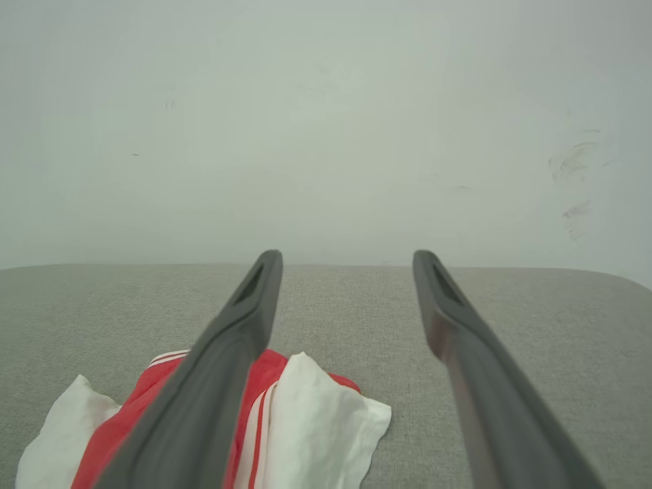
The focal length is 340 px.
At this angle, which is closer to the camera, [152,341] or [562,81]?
[152,341]

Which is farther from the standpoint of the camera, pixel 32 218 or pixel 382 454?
pixel 32 218

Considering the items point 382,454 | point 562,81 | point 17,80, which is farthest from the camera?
point 17,80

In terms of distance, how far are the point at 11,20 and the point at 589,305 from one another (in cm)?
108.1

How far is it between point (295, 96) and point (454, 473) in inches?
22.91

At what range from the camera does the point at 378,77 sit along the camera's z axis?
55.5 cm

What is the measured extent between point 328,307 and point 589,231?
0.543 metres

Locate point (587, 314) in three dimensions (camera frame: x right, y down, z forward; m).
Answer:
(0.286, 0.076, 0.340)

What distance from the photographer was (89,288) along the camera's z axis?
490mm

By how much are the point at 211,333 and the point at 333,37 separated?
1.949 ft

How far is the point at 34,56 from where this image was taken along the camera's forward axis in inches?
25.75

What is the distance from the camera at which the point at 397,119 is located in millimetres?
575

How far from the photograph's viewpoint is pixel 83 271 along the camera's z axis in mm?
561

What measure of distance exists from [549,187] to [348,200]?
370 millimetres

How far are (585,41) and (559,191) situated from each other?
242 millimetres

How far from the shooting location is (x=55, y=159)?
73.7cm

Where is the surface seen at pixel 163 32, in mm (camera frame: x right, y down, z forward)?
(-291, -379, 594)

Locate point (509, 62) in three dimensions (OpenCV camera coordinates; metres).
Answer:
(0.297, -0.296, 0.510)

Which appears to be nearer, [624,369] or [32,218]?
[624,369]

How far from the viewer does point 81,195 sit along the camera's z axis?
0.761 metres

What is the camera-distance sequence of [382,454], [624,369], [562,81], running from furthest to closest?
[562,81], [624,369], [382,454]

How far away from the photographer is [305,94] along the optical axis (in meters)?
0.588

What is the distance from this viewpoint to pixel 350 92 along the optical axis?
573 mm
